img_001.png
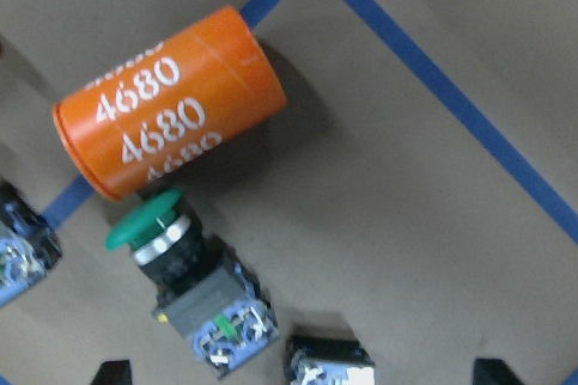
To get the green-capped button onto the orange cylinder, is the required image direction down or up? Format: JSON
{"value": "up"}

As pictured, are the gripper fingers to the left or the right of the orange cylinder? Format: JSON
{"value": "right"}

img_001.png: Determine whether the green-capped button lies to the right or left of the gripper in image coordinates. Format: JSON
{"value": "left"}

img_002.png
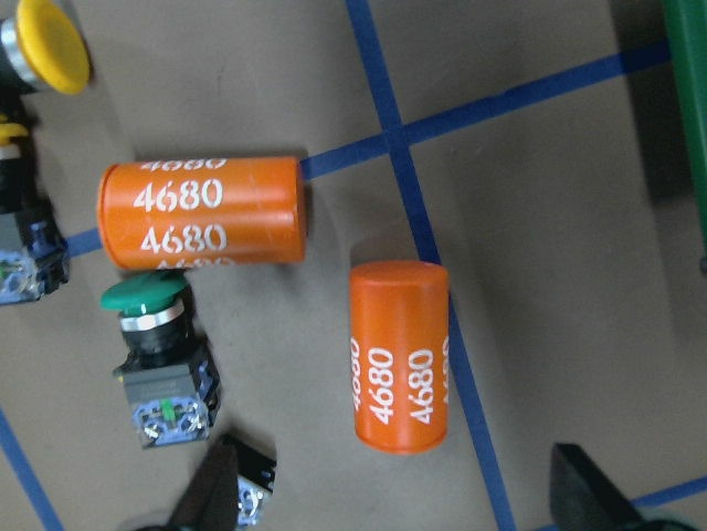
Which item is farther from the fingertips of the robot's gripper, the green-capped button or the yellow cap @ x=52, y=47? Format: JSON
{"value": "yellow cap"}

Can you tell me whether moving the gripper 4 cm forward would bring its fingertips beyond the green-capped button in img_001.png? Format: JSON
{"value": false}

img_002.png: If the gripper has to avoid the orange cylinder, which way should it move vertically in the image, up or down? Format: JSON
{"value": "down"}

